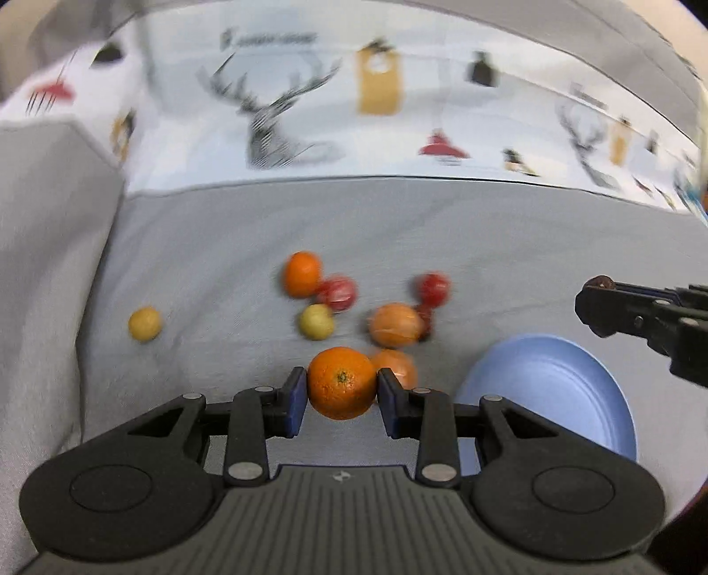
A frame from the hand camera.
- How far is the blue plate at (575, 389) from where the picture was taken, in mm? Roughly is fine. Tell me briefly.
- Close to 250 millimetres.
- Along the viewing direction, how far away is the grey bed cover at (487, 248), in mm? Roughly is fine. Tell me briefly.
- Depth: 348 millimetres.
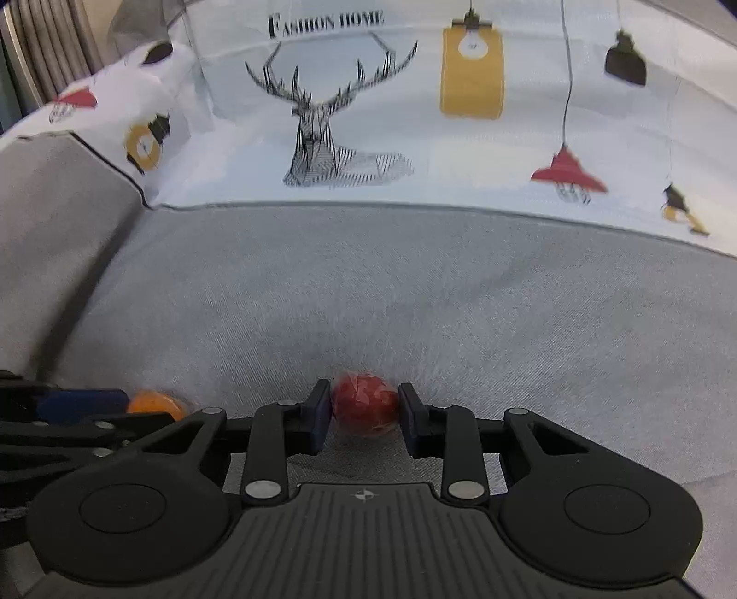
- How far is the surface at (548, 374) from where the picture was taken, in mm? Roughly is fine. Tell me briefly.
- Close to 172 millimetres.
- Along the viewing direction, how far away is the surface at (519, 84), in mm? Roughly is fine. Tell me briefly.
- Depth: 259 millimetres.
